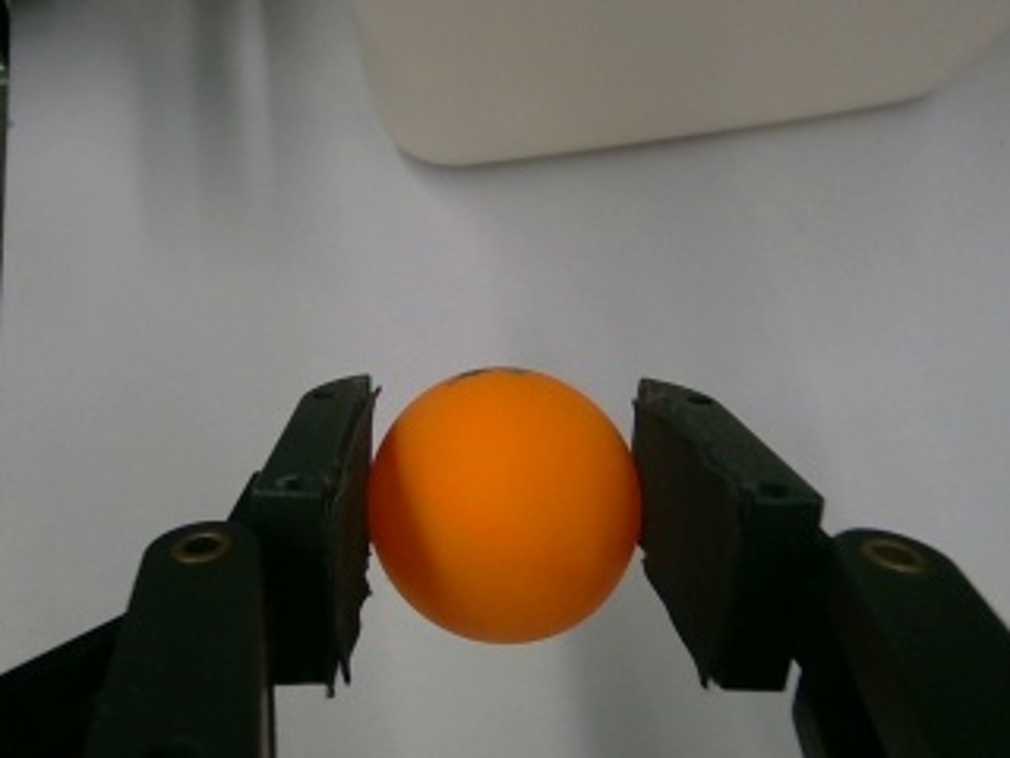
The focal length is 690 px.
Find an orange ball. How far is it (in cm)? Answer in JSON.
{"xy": [503, 494], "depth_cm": 7.4}
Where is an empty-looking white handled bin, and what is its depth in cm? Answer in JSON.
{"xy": [506, 77], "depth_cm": 22.2}
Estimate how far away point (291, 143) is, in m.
0.284
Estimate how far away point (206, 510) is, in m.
0.236
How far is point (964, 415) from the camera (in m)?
0.243
